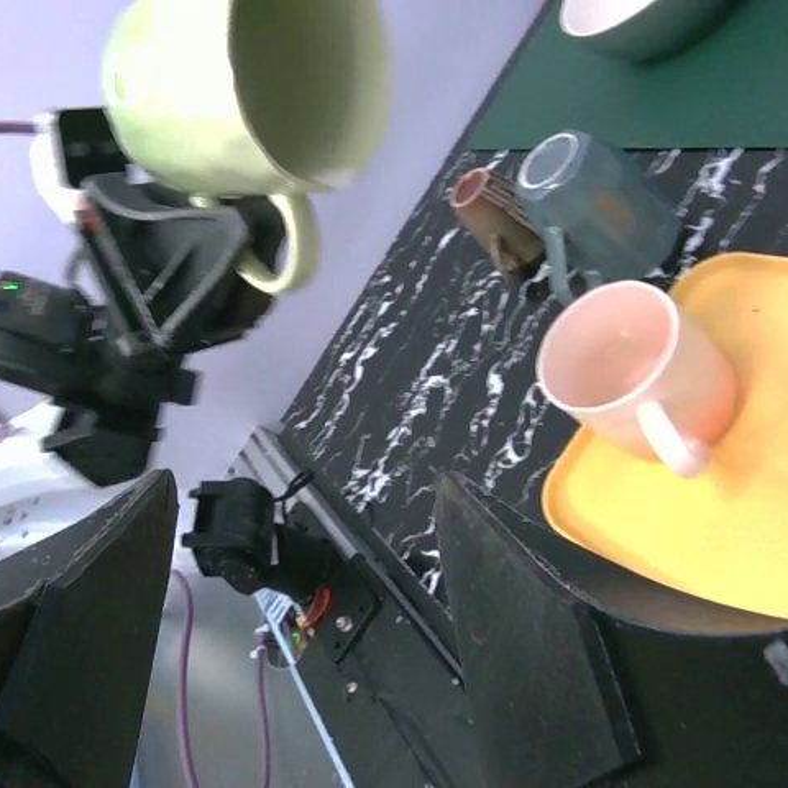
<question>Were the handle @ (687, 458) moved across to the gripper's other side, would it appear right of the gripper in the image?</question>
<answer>no</answer>
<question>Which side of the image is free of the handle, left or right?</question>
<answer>left</answer>
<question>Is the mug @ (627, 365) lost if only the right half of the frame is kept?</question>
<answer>no</answer>
